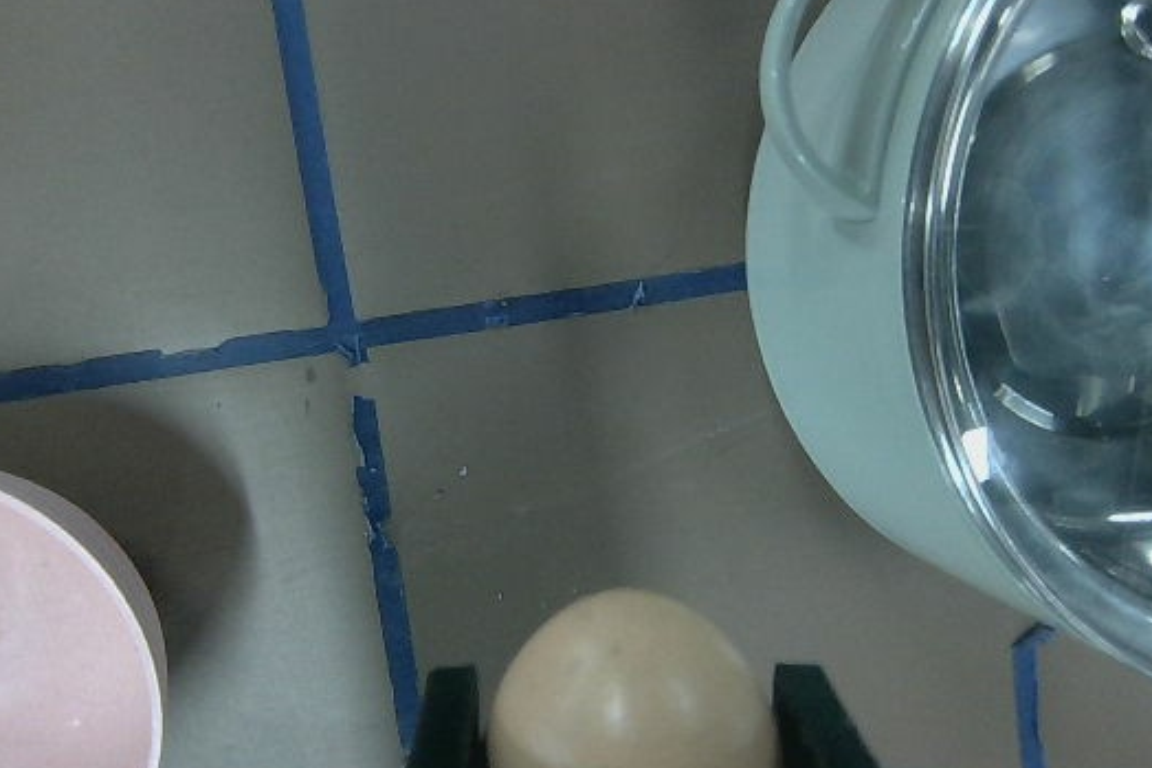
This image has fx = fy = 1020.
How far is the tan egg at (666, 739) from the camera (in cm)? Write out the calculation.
Actual size ≈ 4.2 cm
Endpoints: (489, 739), (774, 739)
Size in pixels = 774 − 489 = 285 px
Distance = focal length × actual size / size in pixels = 1020 × 4.2 / 285 = 15.0 cm
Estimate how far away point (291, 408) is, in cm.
35.4
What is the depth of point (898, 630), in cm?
39.2
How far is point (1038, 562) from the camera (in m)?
0.250
